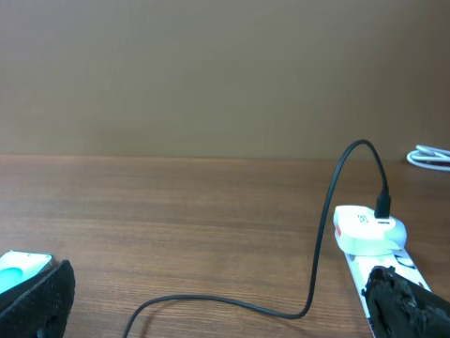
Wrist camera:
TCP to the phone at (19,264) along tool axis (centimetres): 20.3
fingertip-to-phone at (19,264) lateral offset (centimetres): 24.0 to the left
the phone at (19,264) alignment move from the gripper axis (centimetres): 24.0 to the left, 18.0 down
